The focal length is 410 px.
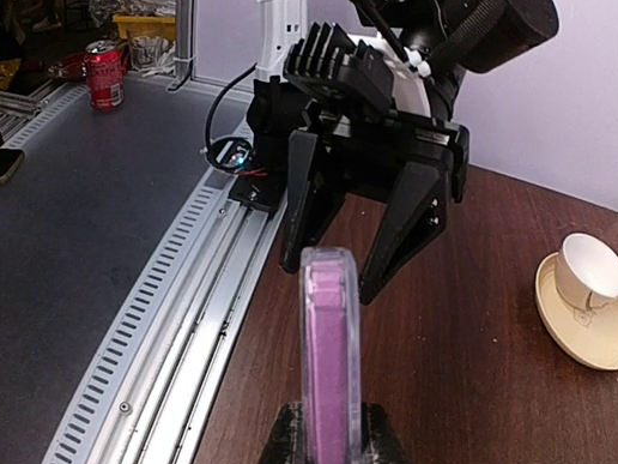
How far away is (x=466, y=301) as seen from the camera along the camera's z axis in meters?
0.47

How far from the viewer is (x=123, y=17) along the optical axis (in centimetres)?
78.6

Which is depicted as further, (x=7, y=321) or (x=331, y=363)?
(x=7, y=321)

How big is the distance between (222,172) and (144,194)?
11.8 cm

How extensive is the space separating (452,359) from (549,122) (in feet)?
1.68

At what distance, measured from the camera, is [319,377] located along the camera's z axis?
0.07 metres

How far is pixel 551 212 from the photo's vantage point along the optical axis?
2.077 feet

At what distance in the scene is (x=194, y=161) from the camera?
0.58 m

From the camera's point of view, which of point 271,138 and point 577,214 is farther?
point 577,214

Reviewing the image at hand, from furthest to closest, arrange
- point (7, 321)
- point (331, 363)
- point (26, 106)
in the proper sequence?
point (26, 106) > point (7, 321) > point (331, 363)

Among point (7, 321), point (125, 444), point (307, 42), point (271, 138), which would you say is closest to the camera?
point (307, 42)

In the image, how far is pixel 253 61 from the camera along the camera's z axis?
28.29 inches

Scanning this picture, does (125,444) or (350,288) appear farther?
(125,444)

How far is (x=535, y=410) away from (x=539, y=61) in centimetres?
55.8

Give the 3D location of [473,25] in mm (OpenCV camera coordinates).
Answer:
(91, -114, 192)

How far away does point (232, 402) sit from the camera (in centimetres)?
35.6

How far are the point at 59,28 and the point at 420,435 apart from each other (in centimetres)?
382.0

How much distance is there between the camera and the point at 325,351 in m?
0.07

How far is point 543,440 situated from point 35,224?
0.66m

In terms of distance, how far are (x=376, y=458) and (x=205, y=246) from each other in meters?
0.43

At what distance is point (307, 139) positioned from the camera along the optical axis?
0.22 m

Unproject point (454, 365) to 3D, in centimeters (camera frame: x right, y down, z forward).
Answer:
(15.8, 14.8, 41.1)

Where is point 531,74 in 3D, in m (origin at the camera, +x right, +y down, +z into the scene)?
(0.390, -0.273, 0.603)
